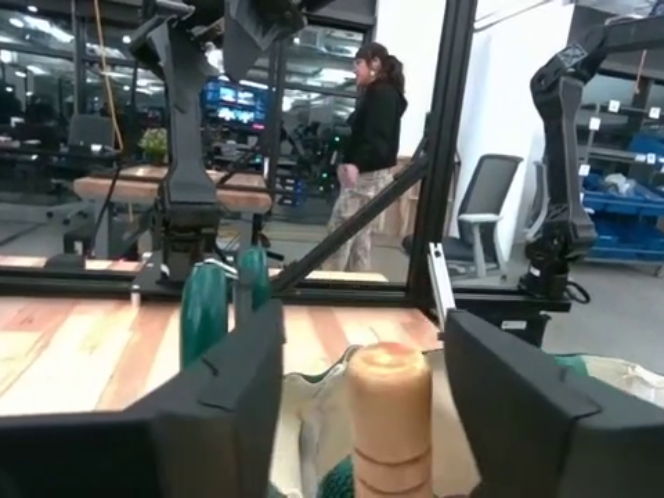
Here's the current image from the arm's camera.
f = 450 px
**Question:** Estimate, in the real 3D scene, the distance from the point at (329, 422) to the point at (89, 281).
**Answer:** 22.2 inches

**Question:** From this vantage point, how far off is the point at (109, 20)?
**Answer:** 172.2 inches

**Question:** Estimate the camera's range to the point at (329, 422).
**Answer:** 7.3 inches

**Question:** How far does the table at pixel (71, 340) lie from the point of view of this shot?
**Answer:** 19.4 inches

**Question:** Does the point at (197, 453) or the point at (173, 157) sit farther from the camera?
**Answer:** the point at (173, 157)

